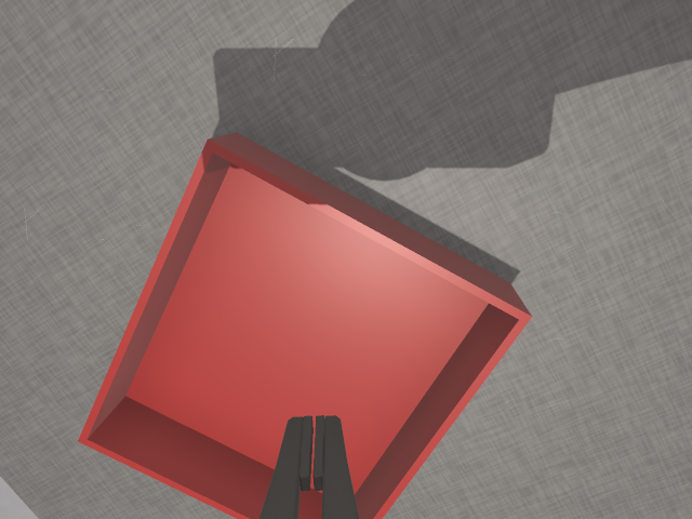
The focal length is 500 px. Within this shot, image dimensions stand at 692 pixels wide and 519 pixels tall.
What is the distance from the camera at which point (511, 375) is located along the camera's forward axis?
37.7cm

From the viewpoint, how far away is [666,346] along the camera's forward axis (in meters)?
0.360

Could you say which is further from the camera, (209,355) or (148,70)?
(209,355)

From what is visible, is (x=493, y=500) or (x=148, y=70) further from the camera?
(x=493, y=500)

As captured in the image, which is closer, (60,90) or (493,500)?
(60,90)

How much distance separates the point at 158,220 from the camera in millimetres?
362

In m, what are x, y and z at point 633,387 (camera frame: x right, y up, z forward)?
(0.214, -0.095, 0.372)

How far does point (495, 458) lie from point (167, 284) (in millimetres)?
288

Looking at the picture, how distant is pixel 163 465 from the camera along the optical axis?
369 mm

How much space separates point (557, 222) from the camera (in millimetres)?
339

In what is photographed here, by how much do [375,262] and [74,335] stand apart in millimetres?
249

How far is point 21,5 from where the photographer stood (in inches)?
12.78

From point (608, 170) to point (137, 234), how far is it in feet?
1.079

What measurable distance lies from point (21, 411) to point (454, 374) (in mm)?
364

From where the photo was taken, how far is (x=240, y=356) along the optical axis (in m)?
0.388

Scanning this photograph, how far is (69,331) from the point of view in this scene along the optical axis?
0.397 m

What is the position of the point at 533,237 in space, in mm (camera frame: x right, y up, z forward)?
(129, 15, 343)

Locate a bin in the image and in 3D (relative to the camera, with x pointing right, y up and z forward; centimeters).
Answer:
(294, 337), at (-3.9, -5.9, 37.9)
